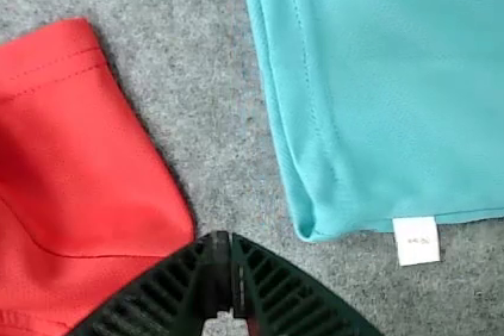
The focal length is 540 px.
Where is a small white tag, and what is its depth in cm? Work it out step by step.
Position in the image: (416, 234)
Opposite edges: (414, 219), (419, 262)
Apparent size = √((419 - 414)² + (262 - 219)²) = 43 px
Real size ≈ 1.8 cm
Distance from the camera = focal length · real size / apparent size = 540 · 1.8 / 43 = 22.6 cm
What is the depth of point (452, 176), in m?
0.21
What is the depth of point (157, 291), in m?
0.10
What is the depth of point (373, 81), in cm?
20.3
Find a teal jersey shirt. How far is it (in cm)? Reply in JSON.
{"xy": [450, 28], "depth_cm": 19.9}
